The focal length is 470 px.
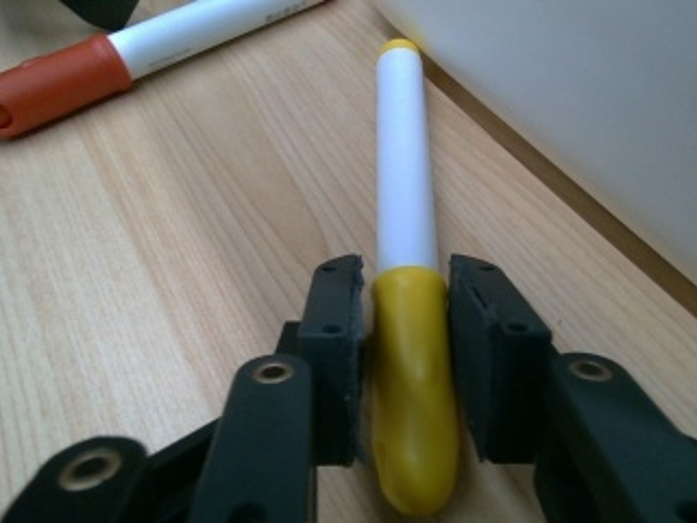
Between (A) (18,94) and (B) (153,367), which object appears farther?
(A) (18,94)

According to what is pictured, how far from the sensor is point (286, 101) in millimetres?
157

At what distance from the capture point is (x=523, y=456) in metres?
0.075

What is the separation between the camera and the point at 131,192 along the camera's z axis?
137mm

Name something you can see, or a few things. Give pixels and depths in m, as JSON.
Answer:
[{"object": "white-barrelled marker", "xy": [404, 219], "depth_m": 0.101}]

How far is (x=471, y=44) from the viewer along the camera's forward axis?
128 millimetres

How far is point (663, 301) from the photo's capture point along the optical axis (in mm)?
114

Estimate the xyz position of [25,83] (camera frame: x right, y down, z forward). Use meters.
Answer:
(-0.095, -0.052, 0.141)

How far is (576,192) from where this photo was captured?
13.2 centimetres

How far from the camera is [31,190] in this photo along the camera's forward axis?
13.9 cm

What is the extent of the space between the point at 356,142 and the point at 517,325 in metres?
0.091

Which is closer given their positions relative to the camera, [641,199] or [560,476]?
[560,476]

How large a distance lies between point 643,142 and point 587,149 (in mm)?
15

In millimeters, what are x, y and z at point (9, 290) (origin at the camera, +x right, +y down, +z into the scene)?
(-85, 7, 121)

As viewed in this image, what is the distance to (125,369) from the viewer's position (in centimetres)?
10.9

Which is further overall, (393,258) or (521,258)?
(521,258)

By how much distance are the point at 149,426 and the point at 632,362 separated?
109mm

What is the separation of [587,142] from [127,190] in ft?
0.405
